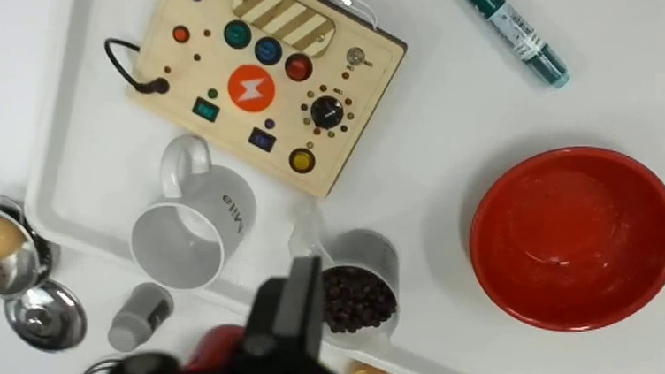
### Does the point at column 96, row 141 appear closer to the camera than the point at column 376, row 73 in this picture? True or false?
False

### I'd like to know the distance between the point at column 96, row 141 and the jar at column 366, row 296.
From the point at column 96, row 141 to the jar at column 366, row 296 it is 296 millimetres.

### Work out how far the point at column 556, row 25 is from the point at column 261, row 61.
The segment joining the point at column 556, row 25 and the point at column 261, row 61 has a length of 238 millimetres.

### distance from camera to the jar at column 366, row 296?
The camera is separated from the jar at column 366, row 296 by 533 millimetres.

### what's the real distance the point at column 658, row 37 to the point at column 333, row 11
As the crow flies, the point at column 658, row 37 to the point at column 333, row 11 is 254 millimetres.

